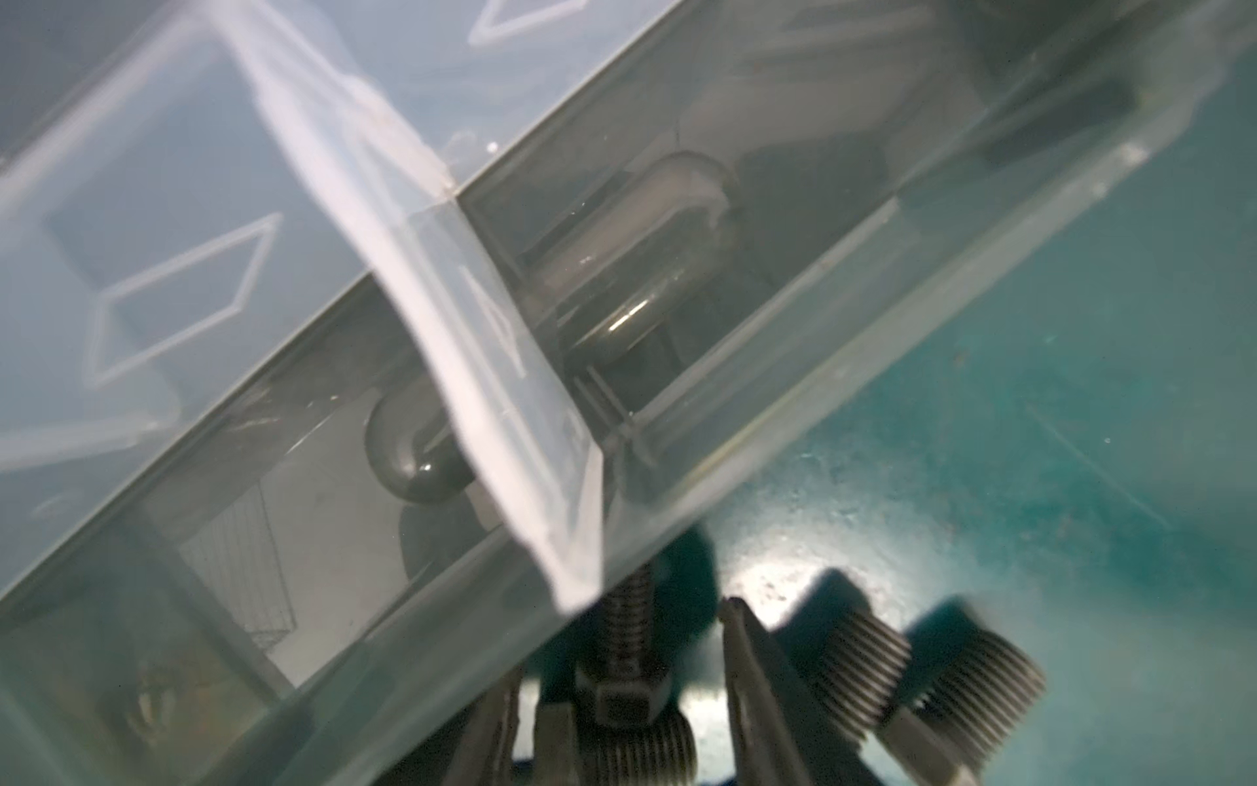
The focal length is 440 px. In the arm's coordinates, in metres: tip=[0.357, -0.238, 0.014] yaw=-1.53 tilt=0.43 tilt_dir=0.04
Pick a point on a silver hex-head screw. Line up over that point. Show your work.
Silver hex-head screw: at (623, 695)
Where the gripper would land: (619, 635)
Offset right in the image ≈ 0.001 m
Offset up in the image ≈ -0.011 m
Image right, in the arm's axes = (cos(yaw), sin(yaw)) = (cos(-1.53), sin(-1.53)) = (0.041, -0.999)
Image up, in the arm's axes = (-sin(yaw), cos(yaw)) = (0.999, 0.041)
Move = offset right × image right + offset up × image up = 0.001 × (0.041, -0.999) + (-0.011) × (0.999, 0.041) = (-0.011, -0.001) m
Goal = tip + move = (0.357, -0.238) + (-0.011, -0.001) = (0.346, -0.239) m
Length of the move = √((-0.011)² + (-0.001)²) = 0.011 m
Lined up before moving (within 0.02 m)? 0.011 < 0.02, so yes
